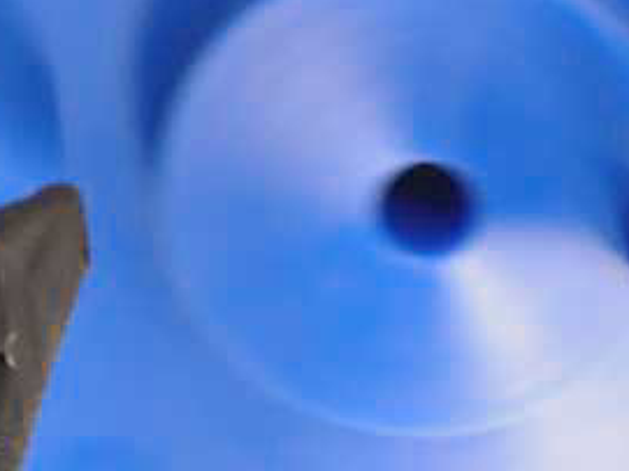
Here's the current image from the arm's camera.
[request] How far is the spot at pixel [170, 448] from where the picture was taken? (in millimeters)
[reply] 192 millimeters
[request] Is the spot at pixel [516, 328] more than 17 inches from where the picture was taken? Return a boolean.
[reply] false
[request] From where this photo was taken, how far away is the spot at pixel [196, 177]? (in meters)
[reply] 0.168 meters
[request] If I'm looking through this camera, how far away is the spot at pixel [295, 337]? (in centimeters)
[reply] 17.5 centimeters
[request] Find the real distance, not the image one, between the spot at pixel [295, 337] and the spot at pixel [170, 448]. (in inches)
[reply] 1.1 inches
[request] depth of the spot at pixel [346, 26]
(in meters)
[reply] 0.160 meters
